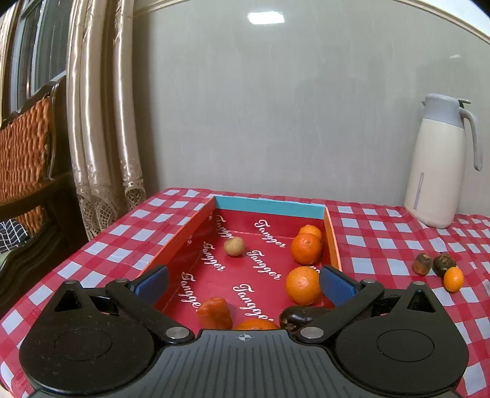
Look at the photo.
How much jaw opening does the pale round fruit @ x=233, y=246 require, in cm? Tell me briefly.
2.6 centimetres
Between the dark fruit @ x=422, y=264 and the pale round fruit @ x=233, y=246, what's the distance, in cm? Tell me briefly.
I get 25.9 centimetres.
